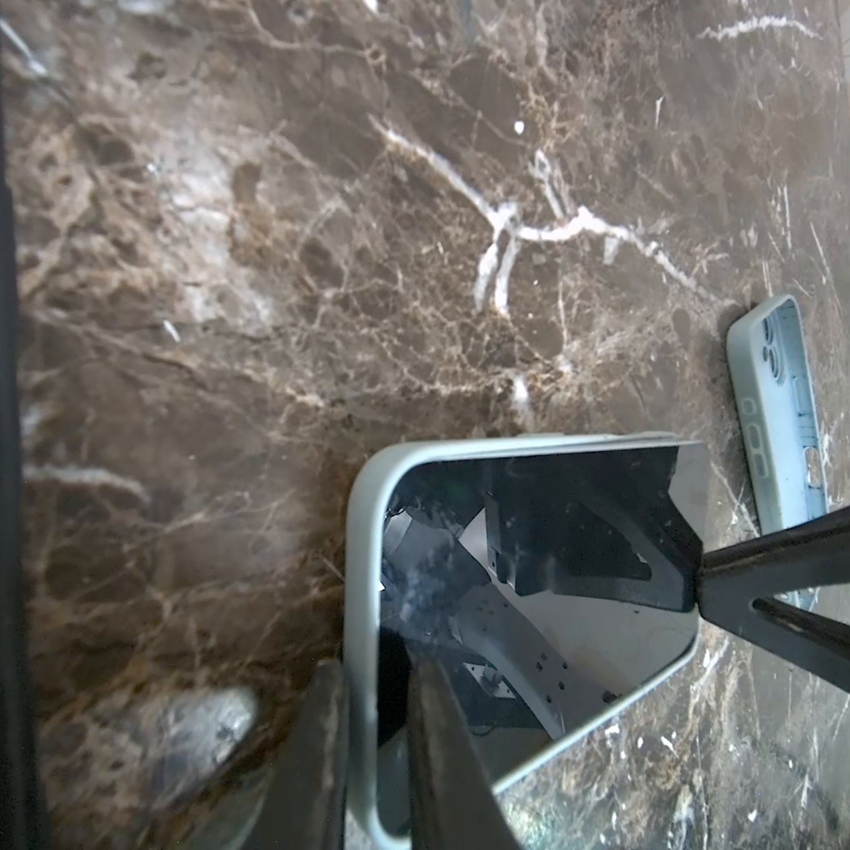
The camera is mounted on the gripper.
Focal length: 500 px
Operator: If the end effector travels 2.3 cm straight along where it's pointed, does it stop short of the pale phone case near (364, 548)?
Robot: No
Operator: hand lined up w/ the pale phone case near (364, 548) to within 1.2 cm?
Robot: No
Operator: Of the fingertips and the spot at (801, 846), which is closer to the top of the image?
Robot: The fingertips
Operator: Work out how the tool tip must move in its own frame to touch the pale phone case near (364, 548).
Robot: Left by 0.1 cm, up by 2.4 cm and forward by 1.0 cm
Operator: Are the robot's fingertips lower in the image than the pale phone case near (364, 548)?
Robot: Yes
